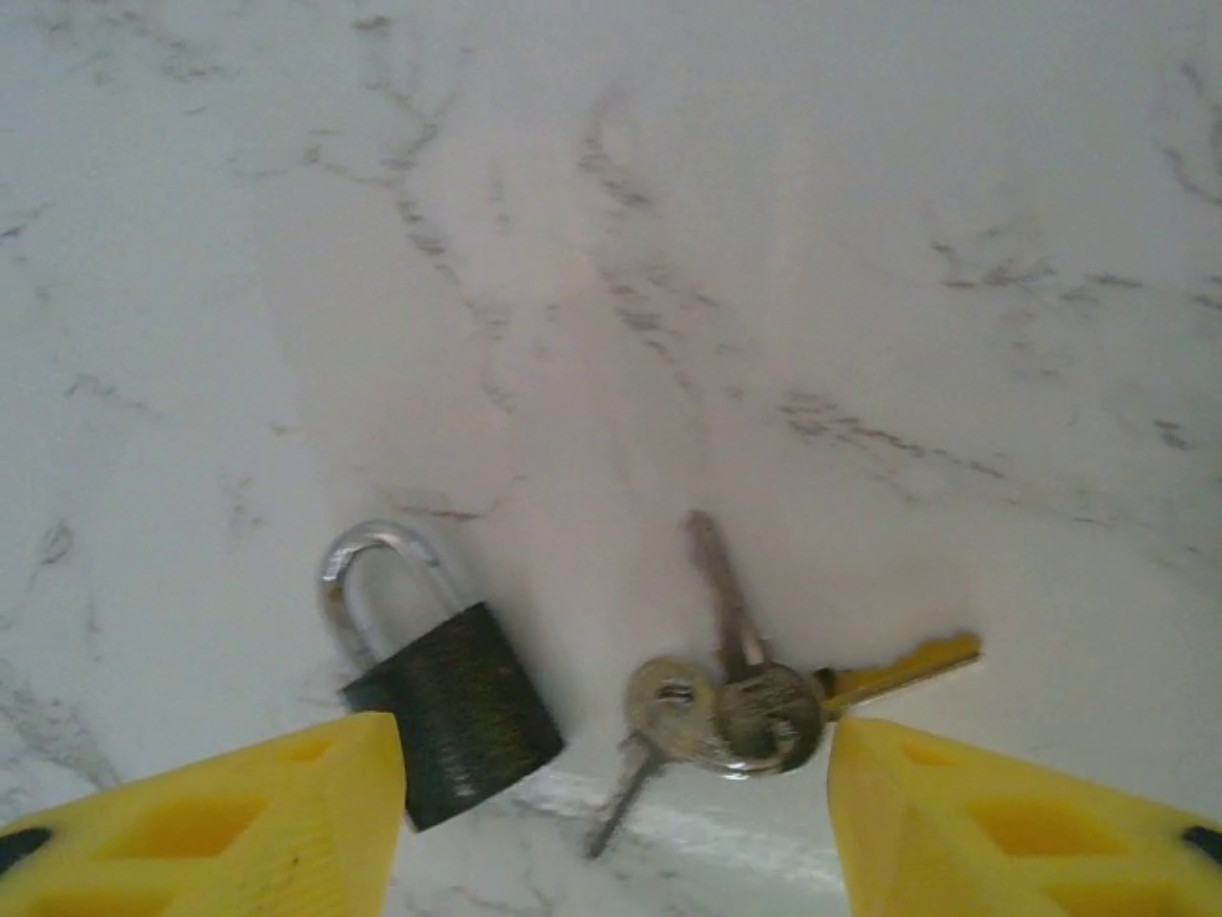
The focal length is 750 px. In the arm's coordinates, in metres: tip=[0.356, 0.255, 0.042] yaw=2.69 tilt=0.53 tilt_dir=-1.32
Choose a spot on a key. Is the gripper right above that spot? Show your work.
Key: pixel (770, 711)
Where the gripper would land: (676, 690)
Offset right in the picture: about 0.015 m
Offset up in the picture: about -0.001 m
Picture right, in the arm's axes = (cos(yaw), sin(yaw)) = (cos(2.69), sin(2.69)) = (-0.900, 0.436)
Picture up, in the arm's axes = (-sin(yaw), cos(yaw)) = (-0.436, -0.900)
Move = offset right * picture right + offset up * picture up = 0.015 * (-0.900, 0.436) + (-0.001) * (-0.436, -0.900) = (-0.013, 0.007) m
Goal = tip + move = (0.356, 0.255) + (-0.013, 0.007) = (0.343, 0.262) m
Distance to move = sqrt((-0.013)^2 + 0.007^2) = 0.015 m
Lined up (within 0.02 m)? 0.015 < 0.02, so yes
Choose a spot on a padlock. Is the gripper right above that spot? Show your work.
Padlock: pixel (478, 730)
Where the gripper would land: (676, 690)
Offset right in the picture: about -0.030 m
Offset up in the picture: about -0.007 m
Picture right, in the arm's axes = (cos(yaw), sin(yaw)) = (cos(2.69), sin(2.69)) = (-0.900, 0.436)
Picture up, in the arm's axes = (-sin(yaw), cos(yaw)) = (-0.436, -0.900)
Move = offset right * picture right + offset up * picture up = -0.030 * (-0.900, 0.436) + (-0.007) * (-0.436, -0.900) = (0.030, -0.007) m
Goal = tip + move = (0.356, 0.255) + (0.030, -0.007) = (0.386, 0.248) m
Distance to move = sqrt(0.030^2 + (-0.007)^2) = 0.031 m
Lined up (within 0.02 m)? 0.031 >= 0.02, so no
